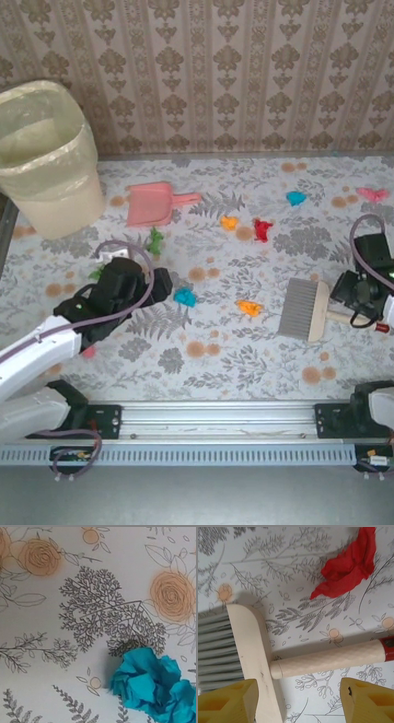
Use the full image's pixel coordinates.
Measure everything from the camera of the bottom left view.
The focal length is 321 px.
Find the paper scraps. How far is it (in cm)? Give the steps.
Pixel: (157, 688)
Opposite edges: (150, 717), (177, 664)
Span in pixels = √((177 - 150)² + (717 - 664)²) = 59 px
Real span ≈ 3.7 cm
Distance = focal length · real span / span in pixels = 321 · 3.7 / 59 = 20.1 cm
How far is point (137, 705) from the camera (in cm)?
20.0
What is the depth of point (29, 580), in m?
0.21
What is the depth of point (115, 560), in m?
0.24
